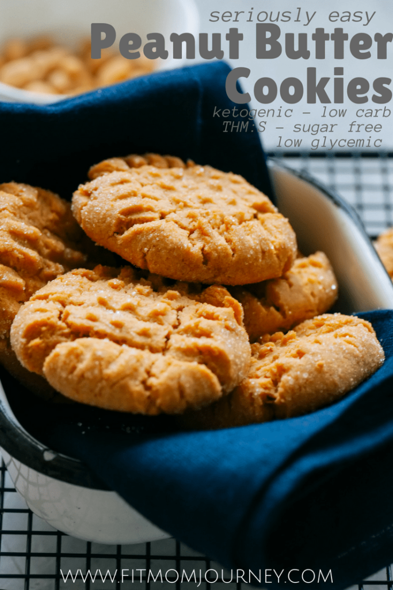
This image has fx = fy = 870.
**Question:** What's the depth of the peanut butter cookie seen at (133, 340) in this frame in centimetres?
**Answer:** 22.3 cm

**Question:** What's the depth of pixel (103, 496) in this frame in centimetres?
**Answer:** 22.7 cm

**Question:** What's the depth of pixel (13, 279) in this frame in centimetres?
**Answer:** 24.2 cm

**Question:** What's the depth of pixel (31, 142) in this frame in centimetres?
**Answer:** 27.3 cm

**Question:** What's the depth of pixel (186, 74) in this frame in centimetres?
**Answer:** 29.5 cm

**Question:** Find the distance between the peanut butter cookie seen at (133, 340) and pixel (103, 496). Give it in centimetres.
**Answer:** 4.2 cm

